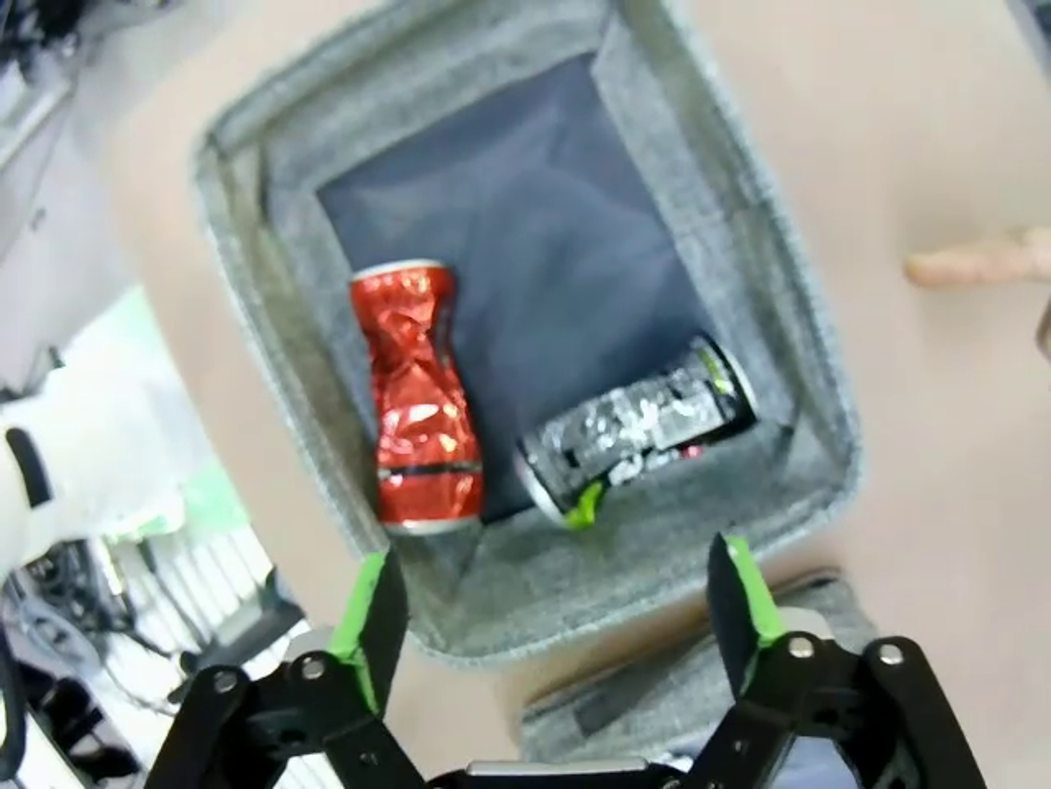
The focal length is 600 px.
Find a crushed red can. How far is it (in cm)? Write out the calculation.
Location: (417, 395)
Edge pixels: (374, 402), (464, 391)
Size in the image = √((464 − 374)² + (402 − 391)²) = 91 px
Real size ≈ 4.2 cm
Distance = focal length × real size ÷ size in the image = 600 × 4.2 ÷ 91 = 27.7 cm
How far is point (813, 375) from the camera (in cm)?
24.1
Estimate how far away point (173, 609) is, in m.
0.512
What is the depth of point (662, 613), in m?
0.329
